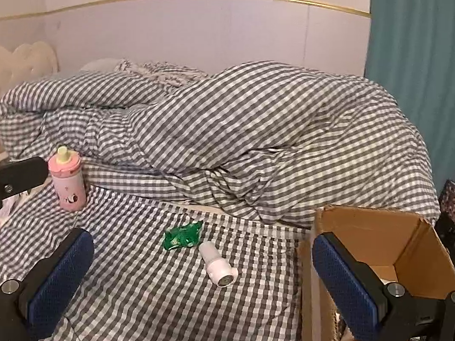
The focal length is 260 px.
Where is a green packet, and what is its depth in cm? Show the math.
Pixel: (186, 235)
Edge pixels: (162, 242), (200, 232)
Span in pixels = sqrt((200 - 162)^2 + (242 - 232)^2) = 39 px
Physical span ≈ 7.9 cm
Distance from the camera = focal length * physical span / span in pixels = 260 * 7.9 / 39 = 52.7 cm
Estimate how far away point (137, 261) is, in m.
0.470
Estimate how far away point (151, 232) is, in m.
0.546
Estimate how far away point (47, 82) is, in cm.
64.5
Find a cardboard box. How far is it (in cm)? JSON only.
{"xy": [400, 245], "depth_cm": 38.2}
